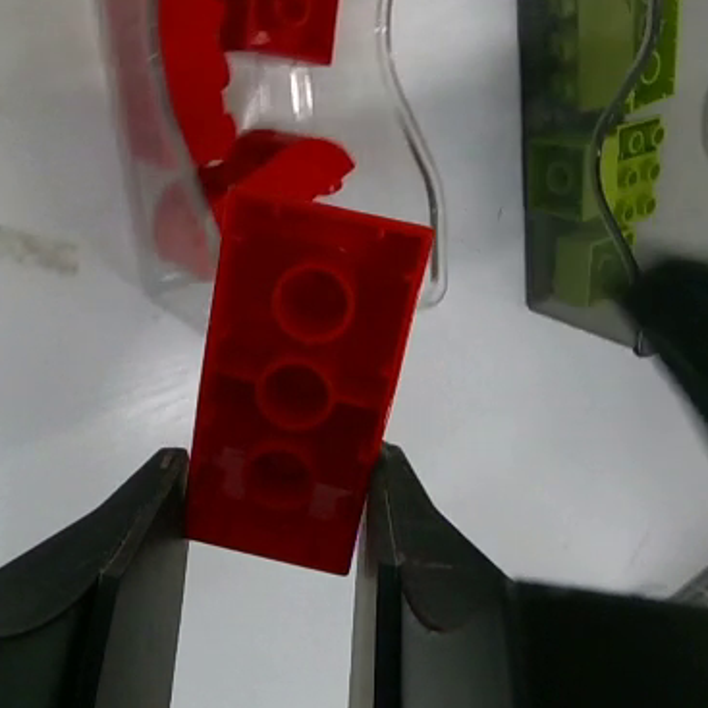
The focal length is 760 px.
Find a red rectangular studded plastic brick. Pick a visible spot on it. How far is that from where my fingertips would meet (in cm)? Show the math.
Where the fingertips would meet: pixel (250, 468), depth ~ 14.9 cm
Red rectangular studded plastic brick: pixel (317, 280), depth ~ 11.6 cm
Forward = object depth - fingertip depth = 11.6 - 14.9 = -3.3 cm
Right of the fingertips ~ 1.1 cm
Down from the fingertips ~ -3.2 cm
Straight-line distance = sqrt(forward**2 + right**2 + down**2) = sqrt((-3.3)**2 + 1.1**2 + (-3.2)**2) = 4.7 cm
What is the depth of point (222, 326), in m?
0.119
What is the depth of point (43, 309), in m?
0.238
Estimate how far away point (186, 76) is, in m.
0.200
